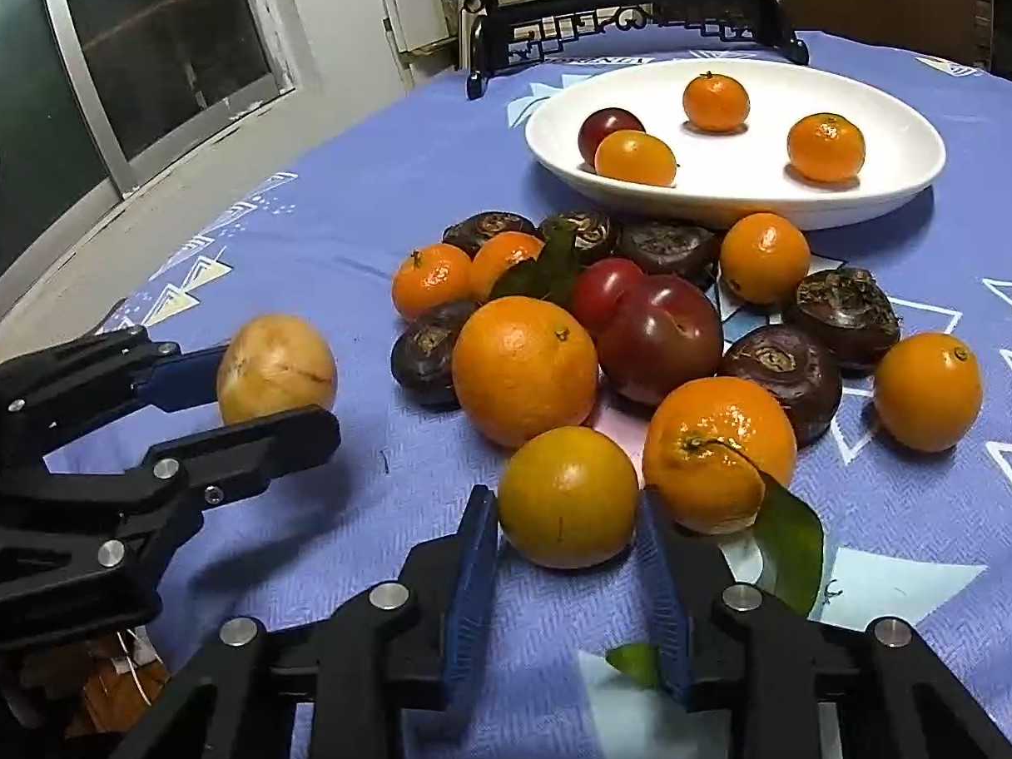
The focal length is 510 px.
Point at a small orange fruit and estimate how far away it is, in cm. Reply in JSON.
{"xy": [567, 498], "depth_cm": 11.4}
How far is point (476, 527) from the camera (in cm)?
10.2
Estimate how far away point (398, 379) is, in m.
0.182
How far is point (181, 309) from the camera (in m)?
0.283
